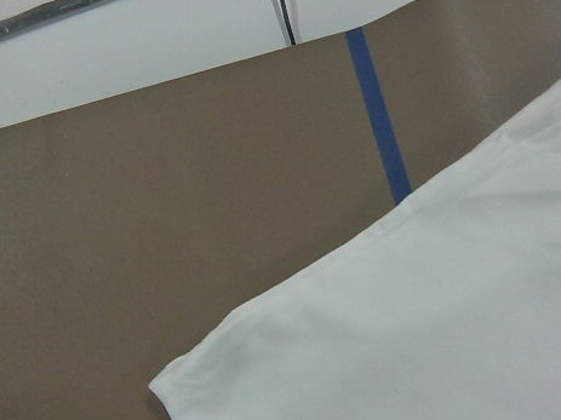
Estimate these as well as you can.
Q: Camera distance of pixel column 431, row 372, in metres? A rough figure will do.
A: approx. 0.27 metres
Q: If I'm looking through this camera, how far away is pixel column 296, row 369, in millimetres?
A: approx. 278 millimetres
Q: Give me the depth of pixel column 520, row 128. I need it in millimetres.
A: approx. 283 millimetres
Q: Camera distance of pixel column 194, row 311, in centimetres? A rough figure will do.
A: approx. 30 centimetres
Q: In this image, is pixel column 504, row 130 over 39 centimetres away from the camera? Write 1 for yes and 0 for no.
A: 0
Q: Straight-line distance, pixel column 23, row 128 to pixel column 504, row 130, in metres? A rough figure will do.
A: approx. 0.28 metres
